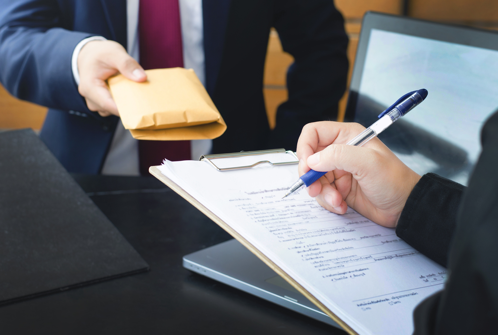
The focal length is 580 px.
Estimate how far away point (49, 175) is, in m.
0.690
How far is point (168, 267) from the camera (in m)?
0.576
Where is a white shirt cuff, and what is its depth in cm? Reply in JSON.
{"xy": [77, 53], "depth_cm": 75.1}
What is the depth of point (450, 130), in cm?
57.1
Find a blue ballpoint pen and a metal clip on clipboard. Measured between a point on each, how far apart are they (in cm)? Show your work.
Blue ballpoint pen: at (368, 133), depth ~ 52.6 cm
Metal clip on clipboard: at (248, 153), depth ~ 56.9 cm
Difference across the image ~ 11.1 cm
Depth difference = 56.9 - 52.6 = 4.3 cm
Distance = sqrt(difference across the image**2 + depth difference**2) = sqrt(11.1**2 + 4.3**2) = 11.9 cm
